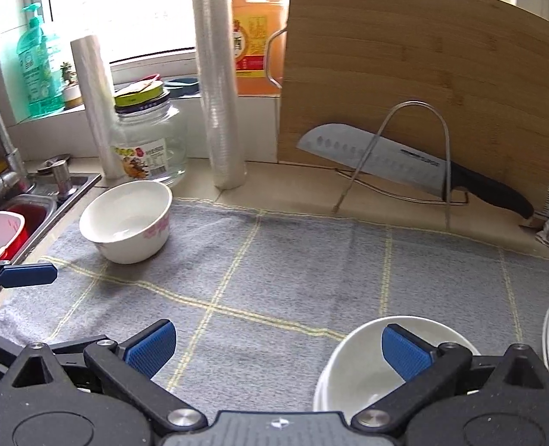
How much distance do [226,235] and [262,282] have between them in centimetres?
7.8

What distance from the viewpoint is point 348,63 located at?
32.5 centimetres

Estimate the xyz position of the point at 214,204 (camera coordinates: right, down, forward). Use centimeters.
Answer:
(-7.7, -2.4, 40.8)

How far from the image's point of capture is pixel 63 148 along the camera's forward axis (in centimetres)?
59.0

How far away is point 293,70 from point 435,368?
1.151ft

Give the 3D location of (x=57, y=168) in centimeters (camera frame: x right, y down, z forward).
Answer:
(-37.0, -10.1, 45.1)

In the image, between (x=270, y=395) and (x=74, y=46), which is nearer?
(x=270, y=395)

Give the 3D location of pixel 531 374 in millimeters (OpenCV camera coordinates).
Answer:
(69, 39, 58)

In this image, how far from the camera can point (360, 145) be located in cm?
34.6

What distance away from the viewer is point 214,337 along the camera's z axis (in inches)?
10.24

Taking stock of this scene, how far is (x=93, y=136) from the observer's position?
0.46m

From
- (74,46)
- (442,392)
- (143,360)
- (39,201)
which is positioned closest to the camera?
(442,392)

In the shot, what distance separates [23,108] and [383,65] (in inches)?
31.01

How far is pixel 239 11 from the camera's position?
0.37 meters

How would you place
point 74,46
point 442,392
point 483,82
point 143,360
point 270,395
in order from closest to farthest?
1. point 442,392
2. point 143,360
3. point 270,395
4. point 483,82
5. point 74,46

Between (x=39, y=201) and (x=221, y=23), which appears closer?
(x=221, y=23)

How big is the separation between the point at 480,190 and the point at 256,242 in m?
0.27

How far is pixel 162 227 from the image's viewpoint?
1.052ft

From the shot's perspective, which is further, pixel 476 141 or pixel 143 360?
pixel 476 141

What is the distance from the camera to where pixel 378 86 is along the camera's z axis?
32.5 centimetres

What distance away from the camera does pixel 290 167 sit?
485 mm

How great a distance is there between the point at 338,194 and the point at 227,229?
6.17 inches

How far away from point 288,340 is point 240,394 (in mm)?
62
